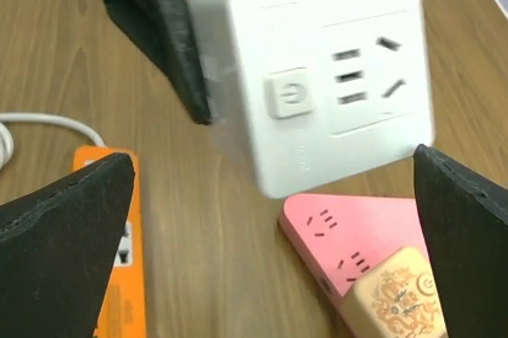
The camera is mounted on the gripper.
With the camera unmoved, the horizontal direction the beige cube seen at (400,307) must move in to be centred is left.
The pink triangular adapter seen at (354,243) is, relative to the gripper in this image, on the right.
